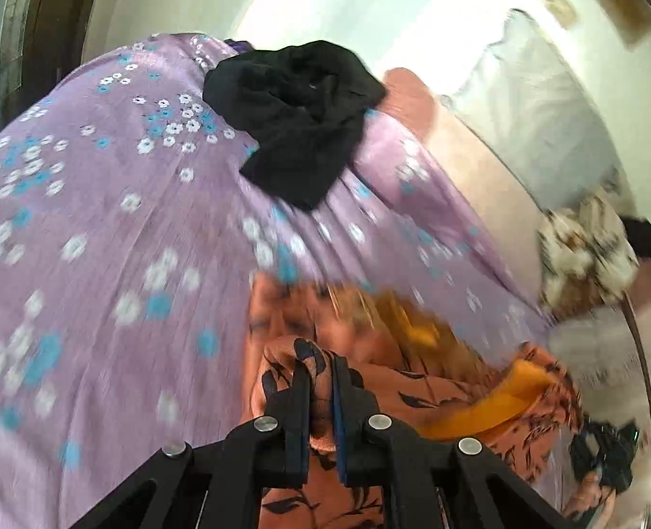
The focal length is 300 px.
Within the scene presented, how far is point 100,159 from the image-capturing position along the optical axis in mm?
242

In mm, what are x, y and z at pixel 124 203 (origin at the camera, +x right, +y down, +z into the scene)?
(-198, -65, 238)

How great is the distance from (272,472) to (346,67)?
0.55 metres

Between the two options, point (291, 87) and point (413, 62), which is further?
point (413, 62)

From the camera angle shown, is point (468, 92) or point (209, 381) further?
point (468, 92)

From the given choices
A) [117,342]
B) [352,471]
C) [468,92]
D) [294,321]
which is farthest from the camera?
[468,92]

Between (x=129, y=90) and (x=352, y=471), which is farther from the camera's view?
(x=129, y=90)

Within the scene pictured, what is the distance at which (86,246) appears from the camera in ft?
0.65

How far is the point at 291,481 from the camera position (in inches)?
2.31

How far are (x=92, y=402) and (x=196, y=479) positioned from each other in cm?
16.4

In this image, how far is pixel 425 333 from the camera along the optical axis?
0.32 m

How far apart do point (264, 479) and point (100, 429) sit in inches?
6.74

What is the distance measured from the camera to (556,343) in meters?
0.69

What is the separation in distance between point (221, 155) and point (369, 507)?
409mm

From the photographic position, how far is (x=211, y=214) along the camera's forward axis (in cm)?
29.1

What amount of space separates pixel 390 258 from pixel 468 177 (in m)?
0.26

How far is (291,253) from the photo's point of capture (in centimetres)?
32.0

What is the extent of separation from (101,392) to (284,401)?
168mm

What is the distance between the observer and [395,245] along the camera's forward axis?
44.7 cm

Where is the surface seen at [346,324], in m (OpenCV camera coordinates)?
(0.019, 0.054, 0.265)

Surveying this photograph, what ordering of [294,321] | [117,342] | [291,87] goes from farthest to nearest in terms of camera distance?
[291,87]
[294,321]
[117,342]

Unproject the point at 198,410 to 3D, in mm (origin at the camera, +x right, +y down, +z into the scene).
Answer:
(-96, 108, 187)

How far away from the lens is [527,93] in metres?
0.47
